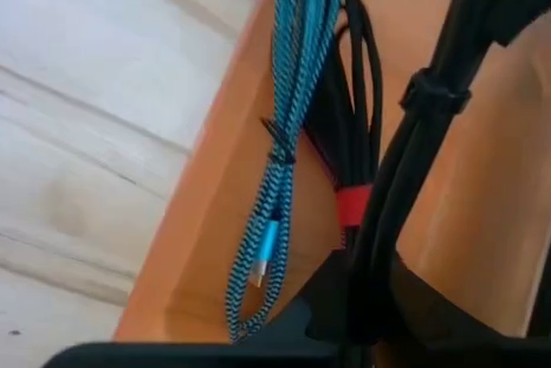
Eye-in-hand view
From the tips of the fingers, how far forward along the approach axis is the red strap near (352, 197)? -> 51 mm
